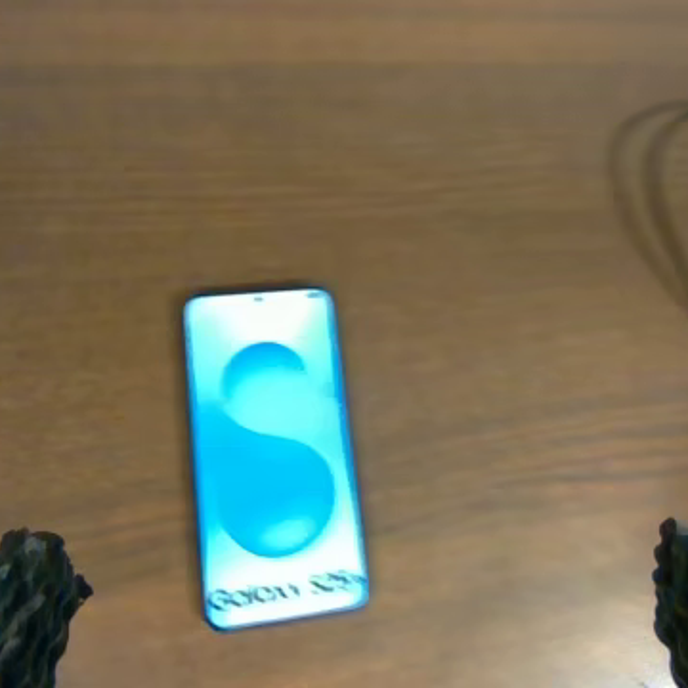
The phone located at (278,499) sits 21 cm from the gripper's fingertips.
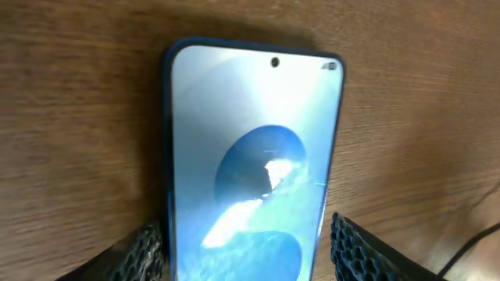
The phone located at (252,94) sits 5 cm from the gripper's fingertips.
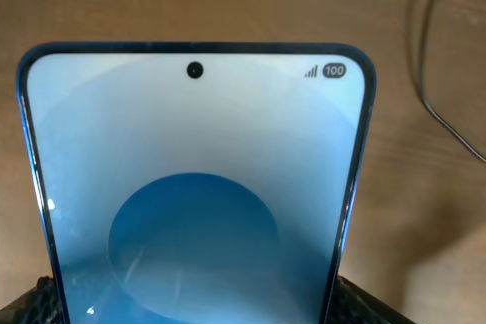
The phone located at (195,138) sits 5 cm from the gripper's fingertips.
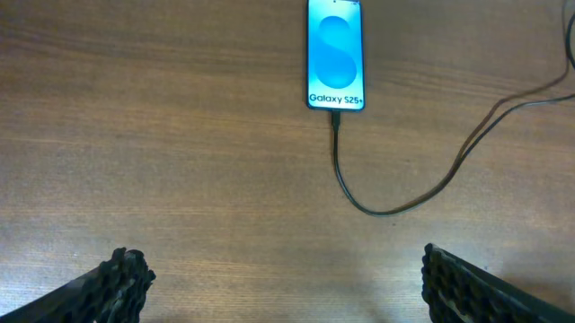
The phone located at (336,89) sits 31 cm from the gripper's fingertips.
